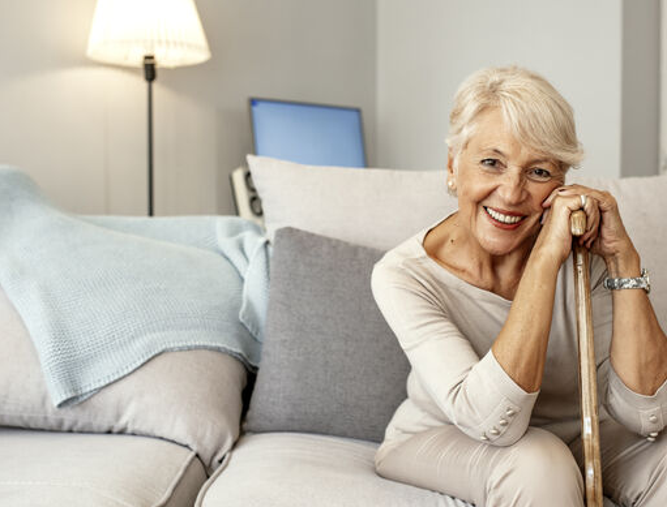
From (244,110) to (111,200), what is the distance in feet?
2.33

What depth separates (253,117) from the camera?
3511mm

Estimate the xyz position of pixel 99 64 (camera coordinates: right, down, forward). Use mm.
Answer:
(-856, -694, 3242)

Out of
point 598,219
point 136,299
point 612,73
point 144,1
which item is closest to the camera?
point 598,219

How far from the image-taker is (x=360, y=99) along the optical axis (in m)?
4.08

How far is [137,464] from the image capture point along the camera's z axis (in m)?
1.43

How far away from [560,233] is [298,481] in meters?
0.57

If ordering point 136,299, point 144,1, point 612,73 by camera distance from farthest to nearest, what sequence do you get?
point 612,73 > point 144,1 > point 136,299

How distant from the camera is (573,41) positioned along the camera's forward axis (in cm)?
359

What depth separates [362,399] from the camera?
1.70 m

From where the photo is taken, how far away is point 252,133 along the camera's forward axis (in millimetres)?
3509

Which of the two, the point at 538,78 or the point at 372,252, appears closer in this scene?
the point at 538,78

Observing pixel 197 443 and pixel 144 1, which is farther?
pixel 144 1

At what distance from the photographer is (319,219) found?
6.27 feet

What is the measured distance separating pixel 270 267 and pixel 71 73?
1.68 meters

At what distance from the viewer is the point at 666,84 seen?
3.69 m

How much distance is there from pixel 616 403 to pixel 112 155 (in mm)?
2388

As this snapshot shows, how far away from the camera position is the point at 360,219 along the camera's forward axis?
6.25 feet

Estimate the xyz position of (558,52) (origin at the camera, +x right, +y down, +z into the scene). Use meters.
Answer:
(0.95, -0.85, 3.63)

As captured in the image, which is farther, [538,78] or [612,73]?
[612,73]

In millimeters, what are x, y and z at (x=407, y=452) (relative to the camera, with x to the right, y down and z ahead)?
(122, 327, 1422)

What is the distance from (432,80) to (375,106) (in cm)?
32

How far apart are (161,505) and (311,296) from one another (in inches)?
21.9
